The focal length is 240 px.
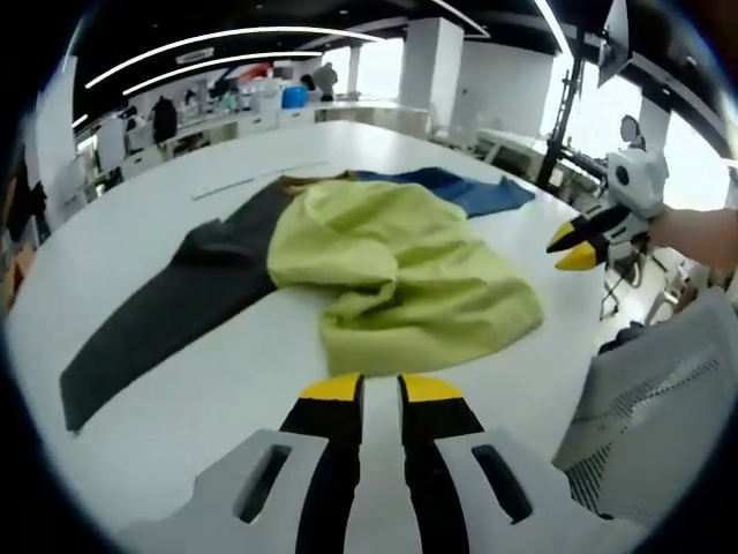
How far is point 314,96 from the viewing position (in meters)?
2.92

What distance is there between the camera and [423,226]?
0.23 metres

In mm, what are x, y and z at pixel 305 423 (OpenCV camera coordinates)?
(-24, 50, 66)

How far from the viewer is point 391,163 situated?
505 mm

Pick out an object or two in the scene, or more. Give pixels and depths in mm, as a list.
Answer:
- dark cloth (173, 306): 169 mm
- garment (404, 271): 206 mm
- white table (231, 381): 135 mm

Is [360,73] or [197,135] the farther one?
[360,73]

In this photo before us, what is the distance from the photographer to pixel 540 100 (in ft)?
9.23

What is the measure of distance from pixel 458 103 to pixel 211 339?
5354mm

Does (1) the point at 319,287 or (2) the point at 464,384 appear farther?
(1) the point at 319,287

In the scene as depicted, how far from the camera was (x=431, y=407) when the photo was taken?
0.08m

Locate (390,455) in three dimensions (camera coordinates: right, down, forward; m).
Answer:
(0.007, 0.109, 0.115)

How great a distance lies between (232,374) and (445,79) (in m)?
4.86

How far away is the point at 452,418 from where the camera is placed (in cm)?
7.1

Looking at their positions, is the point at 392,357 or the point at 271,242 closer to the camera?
the point at 392,357

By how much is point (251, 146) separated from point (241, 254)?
1.962 ft

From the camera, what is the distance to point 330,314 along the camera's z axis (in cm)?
17.5

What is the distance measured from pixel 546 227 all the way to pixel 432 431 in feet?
1.39

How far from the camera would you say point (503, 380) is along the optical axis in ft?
0.51
